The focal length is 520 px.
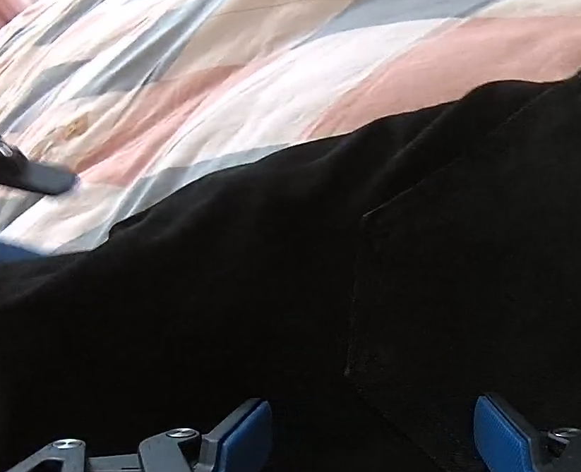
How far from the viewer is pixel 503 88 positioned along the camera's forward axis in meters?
0.189

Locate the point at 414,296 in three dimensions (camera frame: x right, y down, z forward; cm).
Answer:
(4.0, 2.0, 16.8)

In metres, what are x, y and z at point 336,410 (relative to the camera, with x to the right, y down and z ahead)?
(0.014, 0.057, 0.163)

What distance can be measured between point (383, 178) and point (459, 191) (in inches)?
1.18

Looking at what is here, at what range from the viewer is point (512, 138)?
6.95 inches

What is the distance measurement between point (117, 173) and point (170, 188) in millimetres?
86

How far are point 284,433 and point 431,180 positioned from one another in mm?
103

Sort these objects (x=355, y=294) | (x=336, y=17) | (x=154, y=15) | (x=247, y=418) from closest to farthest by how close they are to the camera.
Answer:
1. (x=247, y=418)
2. (x=355, y=294)
3. (x=336, y=17)
4. (x=154, y=15)

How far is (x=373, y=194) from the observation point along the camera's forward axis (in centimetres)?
19.1

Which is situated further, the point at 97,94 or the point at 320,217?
the point at 97,94

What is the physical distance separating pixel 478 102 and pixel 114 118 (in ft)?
1.155

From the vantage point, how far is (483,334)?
5.94 inches

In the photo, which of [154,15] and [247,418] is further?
[154,15]

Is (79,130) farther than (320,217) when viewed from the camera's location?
Yes

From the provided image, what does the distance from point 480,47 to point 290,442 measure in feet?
0.746

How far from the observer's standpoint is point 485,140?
182 millimetres

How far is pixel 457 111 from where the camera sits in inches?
7.62

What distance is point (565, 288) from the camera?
143mm

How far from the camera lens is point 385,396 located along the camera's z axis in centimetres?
15.8

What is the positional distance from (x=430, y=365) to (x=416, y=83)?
0.163 metres

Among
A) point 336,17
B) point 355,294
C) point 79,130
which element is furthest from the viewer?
point 79,130

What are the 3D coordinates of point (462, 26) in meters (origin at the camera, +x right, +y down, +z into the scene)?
(0.100, -0.129, 0.287)

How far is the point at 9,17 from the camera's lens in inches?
65.86
